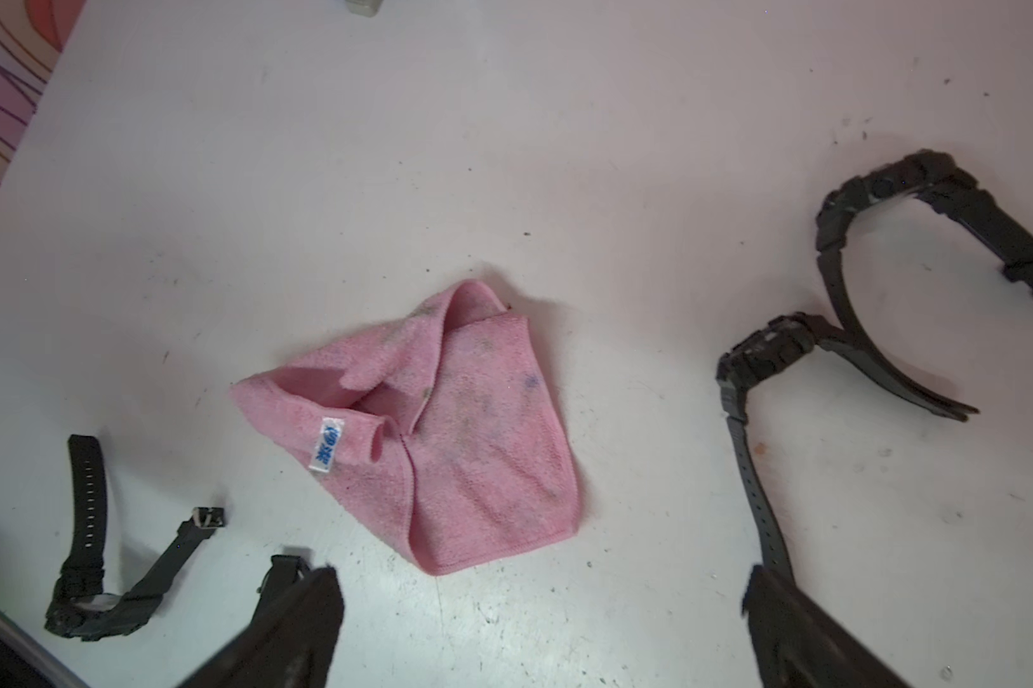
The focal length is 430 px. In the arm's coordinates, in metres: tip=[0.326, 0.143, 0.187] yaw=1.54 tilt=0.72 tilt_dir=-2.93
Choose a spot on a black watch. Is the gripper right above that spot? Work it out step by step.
Black watch: at (762, 354)
Where the gripper would land: (608, 504)
Offset right in the image ~ 0.083 m
Offset up in the image ~ 0.075 m
Image right, in the arm's axes = (cos(yaw), sin(yaw)) = (cos(1.54), sin(1.54)) = (0.031, 1.000)
Image up, in the arm's axes = (-sin(yaw), cos(yaw)) = (-1.000, 0.031)
Move = offset right * image right + offset up * image up = 0.083 * (0.031, 1.000) + 0.075 * (-1.000, 0.031) = (-0.072, 0.085) m
Target = tip + move = (0.326, 0.143) + (-0.072, 0.085) = (0.254, 0.228) m
Length of the move = sqrt((-0.072)**2 + 0.085**2) = 0.111 m
Lined up (within 0.02 m)? 0.111 >= 0.02, so no
